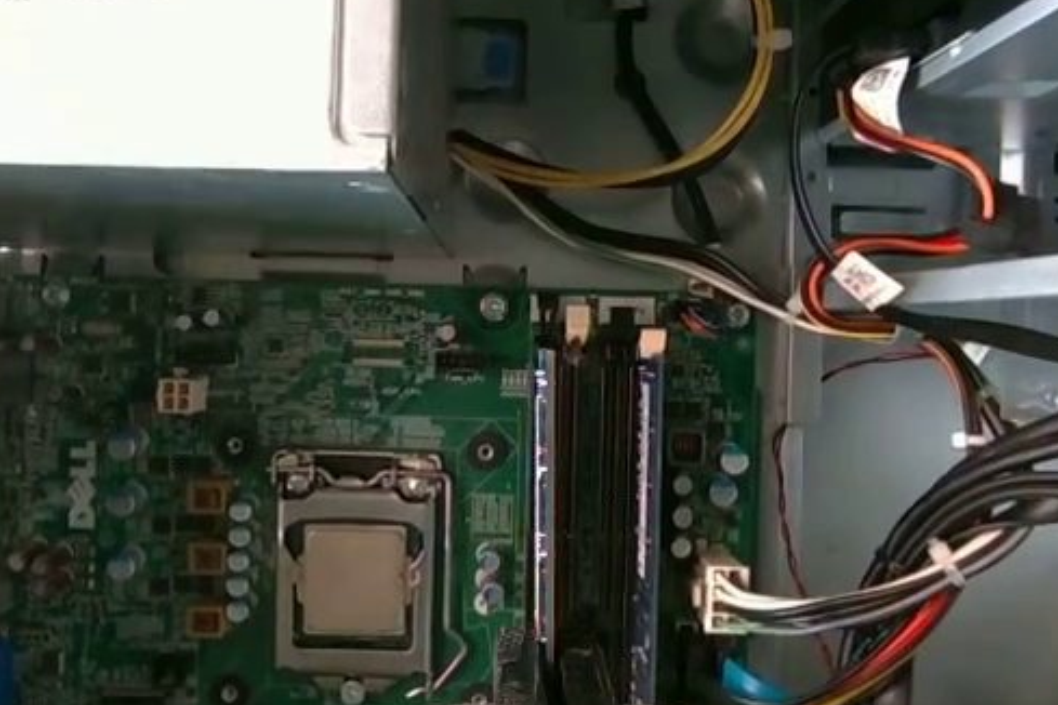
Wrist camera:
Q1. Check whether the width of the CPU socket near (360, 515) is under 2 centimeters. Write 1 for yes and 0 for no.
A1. 0

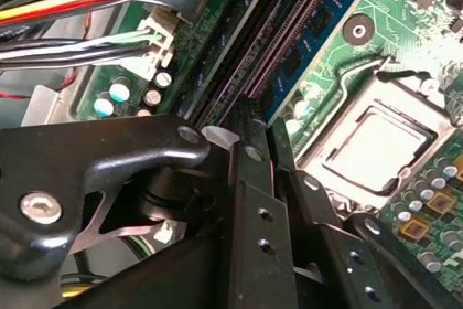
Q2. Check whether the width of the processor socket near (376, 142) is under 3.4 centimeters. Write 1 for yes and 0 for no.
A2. 0

